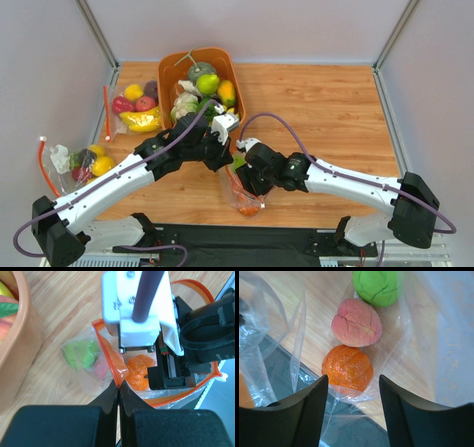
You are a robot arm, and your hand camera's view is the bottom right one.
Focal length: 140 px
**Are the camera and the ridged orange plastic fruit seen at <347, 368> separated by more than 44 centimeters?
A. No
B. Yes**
A

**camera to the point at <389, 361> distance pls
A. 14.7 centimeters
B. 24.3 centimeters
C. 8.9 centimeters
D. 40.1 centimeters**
B

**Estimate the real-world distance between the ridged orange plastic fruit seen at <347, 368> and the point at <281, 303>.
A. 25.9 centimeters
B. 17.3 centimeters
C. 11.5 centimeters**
B

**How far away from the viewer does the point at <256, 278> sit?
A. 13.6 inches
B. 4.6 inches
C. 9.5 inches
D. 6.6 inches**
C

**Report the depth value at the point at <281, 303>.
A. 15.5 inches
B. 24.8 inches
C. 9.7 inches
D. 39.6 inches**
C

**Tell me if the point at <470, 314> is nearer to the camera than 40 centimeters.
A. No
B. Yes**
B

